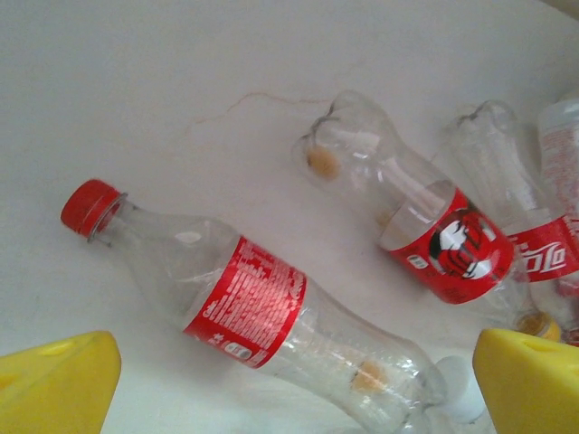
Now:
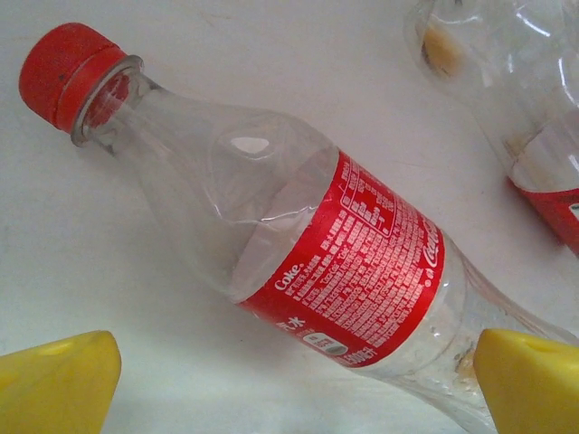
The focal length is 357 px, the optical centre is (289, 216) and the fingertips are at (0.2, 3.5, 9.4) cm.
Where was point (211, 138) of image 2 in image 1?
[165, 235]
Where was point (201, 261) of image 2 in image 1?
[162, 306]
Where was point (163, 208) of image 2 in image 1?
[139, 276]
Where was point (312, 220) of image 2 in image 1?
[221, 276]
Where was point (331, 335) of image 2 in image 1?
[239, 343]
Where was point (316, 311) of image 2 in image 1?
[228, 328]
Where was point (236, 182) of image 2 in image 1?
[180, 259]
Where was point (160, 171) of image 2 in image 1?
[137, 255]
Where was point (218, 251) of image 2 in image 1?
[171, 300]
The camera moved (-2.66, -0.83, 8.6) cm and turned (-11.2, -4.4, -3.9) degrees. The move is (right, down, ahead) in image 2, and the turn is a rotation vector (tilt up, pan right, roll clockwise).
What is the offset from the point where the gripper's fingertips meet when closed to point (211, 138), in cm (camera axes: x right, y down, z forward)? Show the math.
Same point in image 1: (165, 235)
Lens distortion: small
Without the rotation = (165, 235) rotated by (11.2, 4.4, 3.9) degrees = (195, 158)
Parallax in y = 158 − 138 = 20 px
Pixels from centre = 158 − 216 = -58 px
Depth = (focal length × move down − pixels from centre × move ahead) ÷ parallax = (357 × (-0.83) − (-58) × 8.6) ÷ 20 = (-296.31 − (-498.8)) ÷ 20 = 202.49 ÷ 20 = 10.1 cm
Right of the camera = (x − centre x) × depth ÷ focal length = (211 − 289) × 10.1 ÷ 357 = -2.2 cm
Down from the camera = (y − centre y) × depth ÷ focal length = (138 − 216) × 10.1 ÷ 357 = -2.2 cm
From the fingertips = (right, down, depth) − fingertips = (-2.2, -2.2, 10.1) − (0.2, 3.5, 9.4) = (-2.4, -5.7, 0.7) cm
Would closing now pinch that exact spot? no
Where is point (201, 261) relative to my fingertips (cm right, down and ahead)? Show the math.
Same point in image 1: (162, 306)
Lens distortion: small
Without the rotation = (162, 306) rotated by (11.2, 4.4, 3.9) degrees = (192, 226)
Parallax in y = 226 − 261 = -35 px
Pixels from centre = 226 − 216 = 10 px
Depth = (focal length × move down − pixels from centre × move ahead) ÷ parallax = (357 × (-0.83) − 10 × 8.6) ÷ (-35) = (-296.31 − 86) ÷ (-35) = -382.31 ÷ (-35) = 10.9 cm
Right of the camera = (x − centre x) × depth ÷ focal length = (201 − 289) × 10.9 ÷ 357 = -2.7 cm
Down from the camera = (y − centre y) × depth ÷ focal length = (261 − 216) × 10.9 ÷ 357 = 1.4 cm
From the fingertips = (right, down, depth) − fingertips = (-2.7, 1.4, 10.9) − (0.2, 3.5, 9.4) = (-2.9, -2.1, 1.5) cm
Would closing now pinch that exact spot? no
